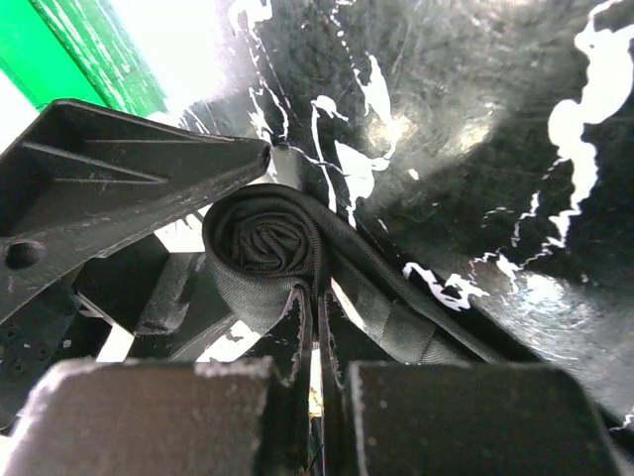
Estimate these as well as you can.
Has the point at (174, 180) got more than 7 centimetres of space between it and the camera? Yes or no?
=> yes
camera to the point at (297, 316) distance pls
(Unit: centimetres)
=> 10.9 centimetres
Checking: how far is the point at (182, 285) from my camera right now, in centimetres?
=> 19.2 centimetres
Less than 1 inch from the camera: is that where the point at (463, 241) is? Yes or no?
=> no
